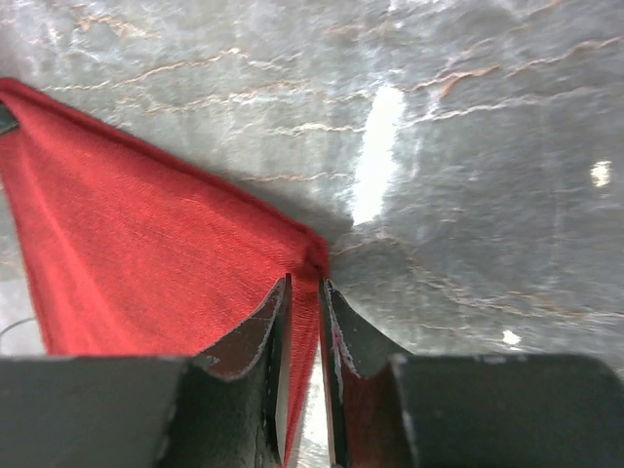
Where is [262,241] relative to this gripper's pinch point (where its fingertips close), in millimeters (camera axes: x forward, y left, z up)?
(9, 18, 18)

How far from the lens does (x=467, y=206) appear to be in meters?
0.118

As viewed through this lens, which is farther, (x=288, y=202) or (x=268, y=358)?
(x=288, y=202)

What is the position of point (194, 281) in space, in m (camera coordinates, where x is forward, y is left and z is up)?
(0.196, 0.060, -0.024)

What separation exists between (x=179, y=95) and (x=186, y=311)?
0.368 ft

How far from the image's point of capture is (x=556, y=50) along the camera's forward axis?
0.094 meters

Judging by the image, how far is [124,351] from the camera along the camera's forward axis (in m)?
0.252

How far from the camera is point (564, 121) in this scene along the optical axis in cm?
9.8

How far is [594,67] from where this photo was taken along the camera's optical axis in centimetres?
9.2

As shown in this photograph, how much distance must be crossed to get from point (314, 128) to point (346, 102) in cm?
1.5

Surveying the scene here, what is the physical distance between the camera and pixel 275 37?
0.131 m

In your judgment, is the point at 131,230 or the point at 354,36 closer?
the point at 354,36

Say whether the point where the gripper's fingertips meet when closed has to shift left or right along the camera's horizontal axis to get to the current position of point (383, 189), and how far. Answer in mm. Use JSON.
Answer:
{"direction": "right", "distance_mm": 27}

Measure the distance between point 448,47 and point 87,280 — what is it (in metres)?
0.250

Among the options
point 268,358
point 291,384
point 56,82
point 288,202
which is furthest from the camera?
point 56,82

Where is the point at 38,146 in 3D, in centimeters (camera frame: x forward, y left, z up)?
(22.4, 16.2, 5.3)

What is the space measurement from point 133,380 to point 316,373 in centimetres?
15.5

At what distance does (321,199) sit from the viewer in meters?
0.144

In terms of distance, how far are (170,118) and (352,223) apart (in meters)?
0.096

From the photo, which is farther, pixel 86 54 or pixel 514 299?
pixel 86 54

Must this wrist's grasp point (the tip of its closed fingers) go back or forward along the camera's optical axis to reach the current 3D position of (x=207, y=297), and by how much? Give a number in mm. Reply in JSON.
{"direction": "forward", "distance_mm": 46}

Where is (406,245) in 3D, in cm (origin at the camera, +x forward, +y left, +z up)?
(13.3, -3.3, -0.4)

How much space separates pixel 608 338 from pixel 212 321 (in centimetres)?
16.6

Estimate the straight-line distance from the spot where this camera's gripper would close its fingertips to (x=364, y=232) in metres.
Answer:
0.032

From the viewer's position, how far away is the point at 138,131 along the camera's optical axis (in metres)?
0.183

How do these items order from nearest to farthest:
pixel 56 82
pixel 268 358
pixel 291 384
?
pixel 268 358 → pixel 291 384 → pixel 56 82

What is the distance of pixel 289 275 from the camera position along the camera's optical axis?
15.0 cm
